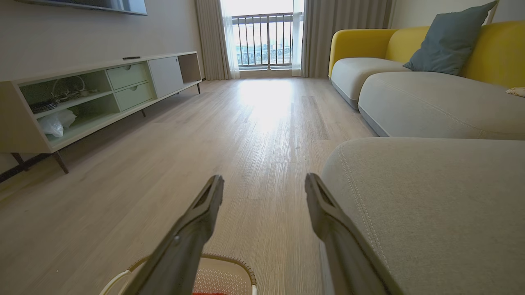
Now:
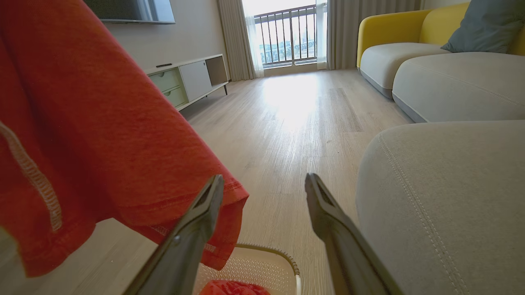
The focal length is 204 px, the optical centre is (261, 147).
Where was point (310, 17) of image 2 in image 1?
[287, 24]
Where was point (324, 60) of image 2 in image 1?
[298, 68]
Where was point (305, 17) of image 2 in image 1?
[282, 24]
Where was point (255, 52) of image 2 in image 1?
[231, 53]
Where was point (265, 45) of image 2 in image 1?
[241, 46]
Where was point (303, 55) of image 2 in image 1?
[279, 61]
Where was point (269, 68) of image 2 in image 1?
[245, 70]
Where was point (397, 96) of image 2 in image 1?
[362, 108]
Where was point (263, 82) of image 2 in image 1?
[238, 84]
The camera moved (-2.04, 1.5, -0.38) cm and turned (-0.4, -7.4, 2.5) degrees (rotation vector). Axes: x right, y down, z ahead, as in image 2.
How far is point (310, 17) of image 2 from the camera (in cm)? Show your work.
Match in image 1: (287, 24)
Lens distortion: small
With the camera's turn undone = (287, 24) rotated by (0.4, 7.4, -2.5) degrees = (309, 17)
Shift in x = 309 - 310 = -1 px, too small to triangulate
Estimated depth ≈ 312.0 cm
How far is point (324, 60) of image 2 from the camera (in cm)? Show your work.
Match in image 1: (298, 68)
Lens distortion: small
With the camera's turn undone = (298, 68) rotated by (0.4, 7.4, -2.5) degrees = (322, 62)
Shift in x = 322 - 324 = -2 px, too small to triangulate
Estimated depth ≈ 323.5 cm
